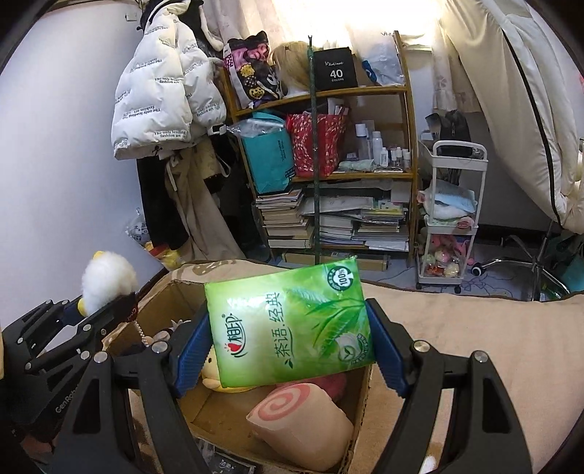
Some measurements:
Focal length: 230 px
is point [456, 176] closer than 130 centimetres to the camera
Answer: Yes.
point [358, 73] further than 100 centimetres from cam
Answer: No.
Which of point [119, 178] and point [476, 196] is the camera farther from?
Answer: Point [119, 178].
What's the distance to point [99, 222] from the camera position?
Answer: 80.3 centimetres.
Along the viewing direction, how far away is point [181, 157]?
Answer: 82.8 centimetres.
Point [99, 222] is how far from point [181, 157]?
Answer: 54.1 centimetres.
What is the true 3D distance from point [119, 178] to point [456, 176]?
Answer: 155.4 centimetres.
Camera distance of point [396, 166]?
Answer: 78.0 centimetres.
